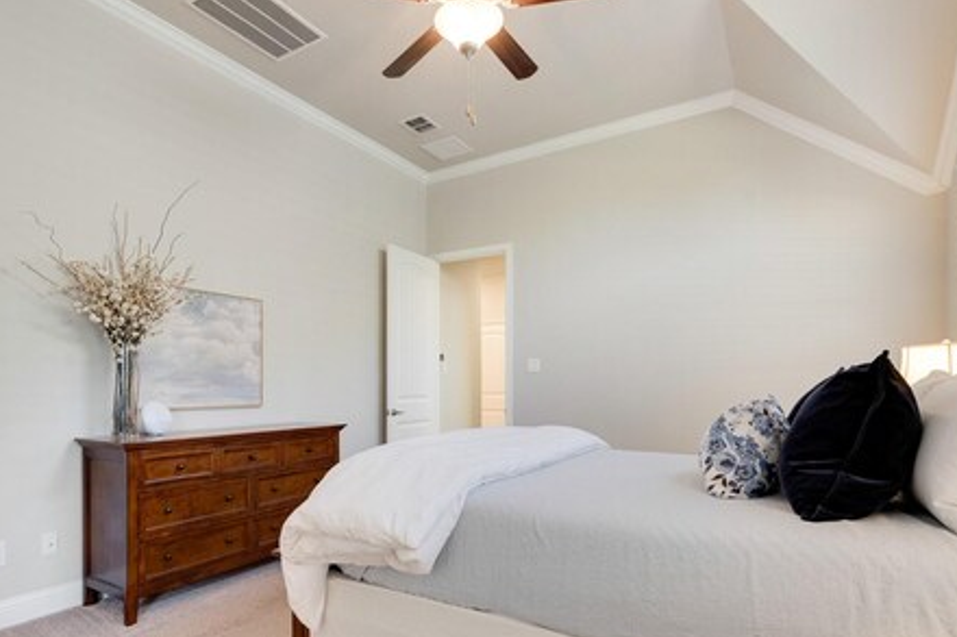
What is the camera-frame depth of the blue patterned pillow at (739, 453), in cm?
146.9
